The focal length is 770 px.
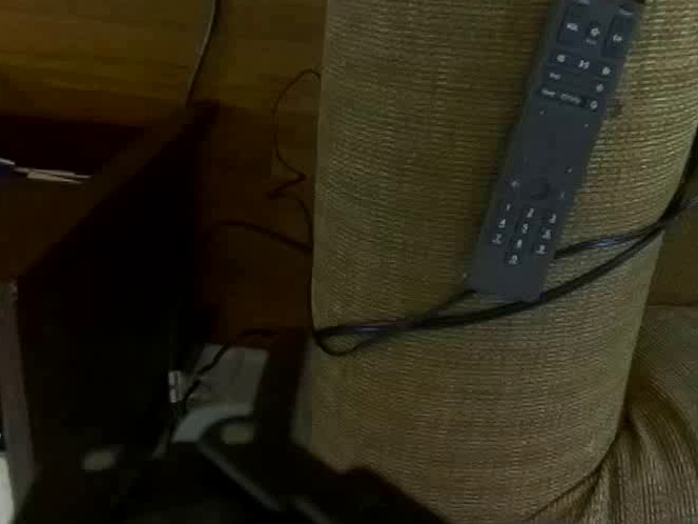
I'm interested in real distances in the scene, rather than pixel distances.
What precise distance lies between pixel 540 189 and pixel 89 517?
0.359m

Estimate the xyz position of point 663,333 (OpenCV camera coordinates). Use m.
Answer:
(0.290, 0.065, 0.702)

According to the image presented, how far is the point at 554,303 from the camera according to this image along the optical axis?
1.570 feet

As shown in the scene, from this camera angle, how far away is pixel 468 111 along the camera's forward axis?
1.411 feet

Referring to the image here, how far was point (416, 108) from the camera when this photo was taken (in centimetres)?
44.3

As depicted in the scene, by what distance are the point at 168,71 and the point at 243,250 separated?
30.3cm

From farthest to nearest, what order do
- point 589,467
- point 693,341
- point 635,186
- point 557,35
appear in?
point 693,341
point 589,467
point 635,186
point 557,35

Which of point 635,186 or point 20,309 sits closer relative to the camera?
point 635,186

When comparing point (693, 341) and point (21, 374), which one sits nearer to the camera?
point (21, 374)

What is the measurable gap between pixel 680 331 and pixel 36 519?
2.274 feet

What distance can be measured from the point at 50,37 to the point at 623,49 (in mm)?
1018

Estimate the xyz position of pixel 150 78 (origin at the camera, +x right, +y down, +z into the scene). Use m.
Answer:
(-0.303, -0.281, 1.195)

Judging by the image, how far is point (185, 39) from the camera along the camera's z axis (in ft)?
3.838

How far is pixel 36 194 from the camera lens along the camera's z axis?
0.761 metres

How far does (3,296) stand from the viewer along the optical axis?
0.549m

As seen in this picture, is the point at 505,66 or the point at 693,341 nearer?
the point at 505,66

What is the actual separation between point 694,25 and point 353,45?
7.60 inches

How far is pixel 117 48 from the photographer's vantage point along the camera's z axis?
1185mm

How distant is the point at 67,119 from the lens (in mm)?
1063

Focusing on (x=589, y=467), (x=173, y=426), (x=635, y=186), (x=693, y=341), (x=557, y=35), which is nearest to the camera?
(x=557, y=35)

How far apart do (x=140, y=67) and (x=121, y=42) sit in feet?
0.148

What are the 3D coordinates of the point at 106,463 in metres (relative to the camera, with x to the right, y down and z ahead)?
(-0.033, 0.028, 0.106)

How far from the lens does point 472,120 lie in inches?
16.97
